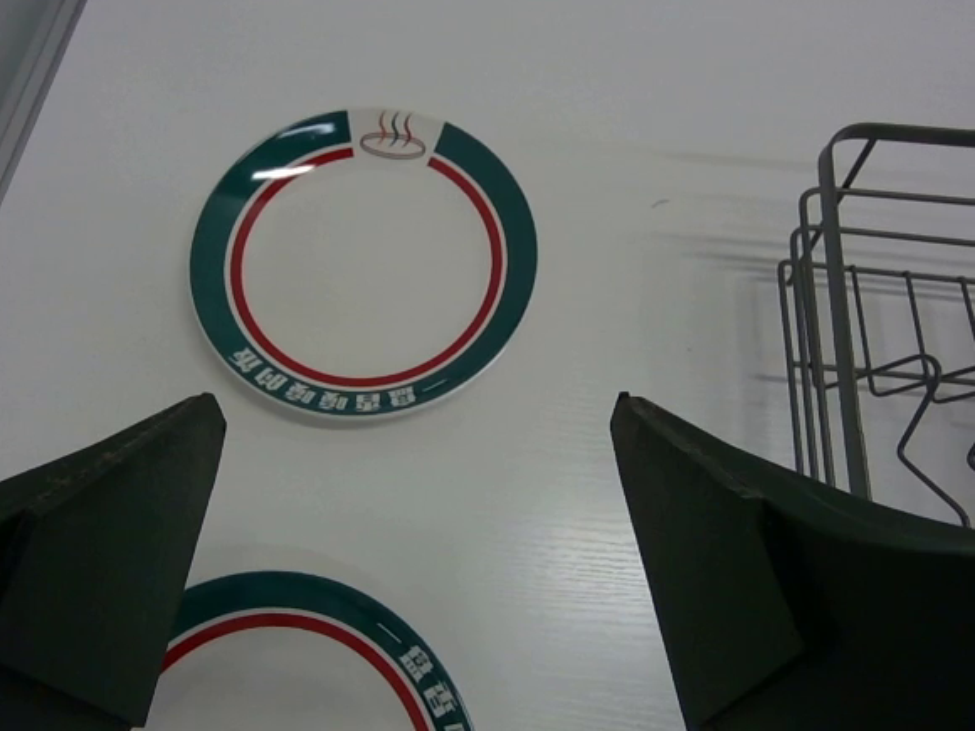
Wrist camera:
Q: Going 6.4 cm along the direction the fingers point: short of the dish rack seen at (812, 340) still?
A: yes
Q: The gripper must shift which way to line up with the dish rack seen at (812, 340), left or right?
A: right
